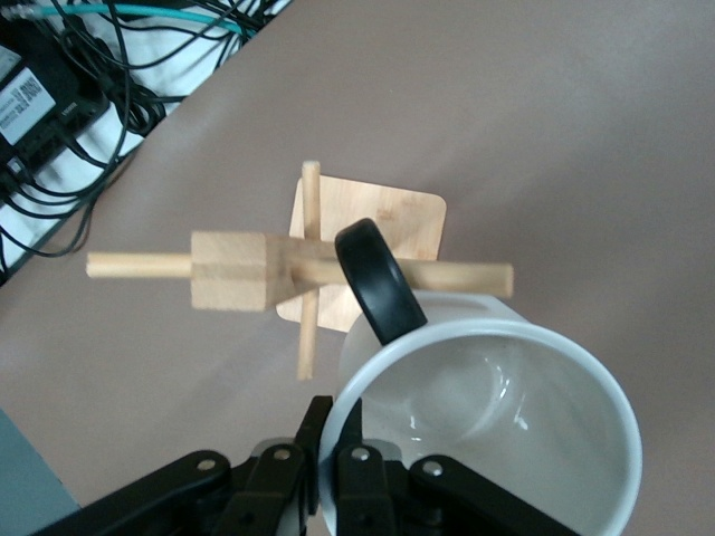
Relative to the camera, the surface at (631, 40) sits at a depth of 432 millimeters.
The distance from the camera to the surface at (0, 161) is 488 millimeters.
The distance separating the surface at (631, 40) and the surface at (611, 274) is roughly 236 millimeters.
The estimated depth of the surface at (449, 438) from the camera is 212 millimeters.
The camera's distance to the surface at (611, 274) comes out to 443 millimeters.
The real-world distance between the surface at (535, 172) and the surface at (96, 302) is approximately 522 millimeters.
